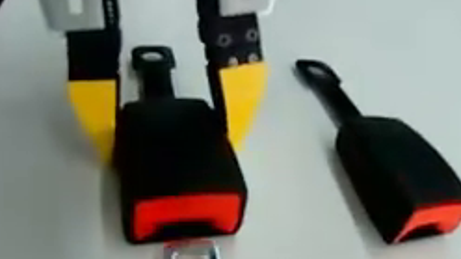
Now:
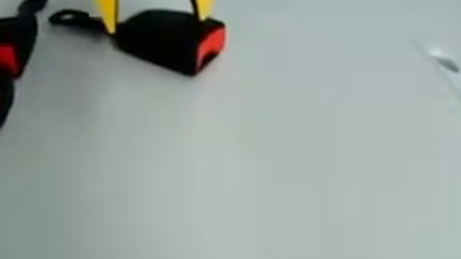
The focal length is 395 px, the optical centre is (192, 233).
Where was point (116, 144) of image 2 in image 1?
out of view
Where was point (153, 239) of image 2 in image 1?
out of view
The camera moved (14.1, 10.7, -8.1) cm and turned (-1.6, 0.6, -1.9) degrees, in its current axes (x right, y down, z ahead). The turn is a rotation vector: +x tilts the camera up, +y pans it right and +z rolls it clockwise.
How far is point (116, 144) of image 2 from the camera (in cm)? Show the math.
Same point in image 1: out of view, so can't triangulate
Estimated depth ~ 22.5 cm
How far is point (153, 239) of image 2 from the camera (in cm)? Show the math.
Same point in image 1: out of view, so can't triangulate
Estimated depth ~ 19.3 cm
